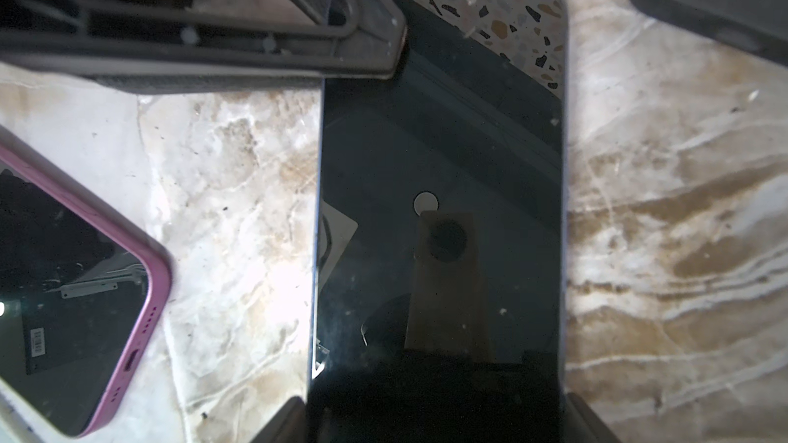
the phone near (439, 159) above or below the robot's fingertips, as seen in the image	above
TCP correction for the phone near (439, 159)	0.00 m right, 0.06 m up
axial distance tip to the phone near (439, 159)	0.03 m
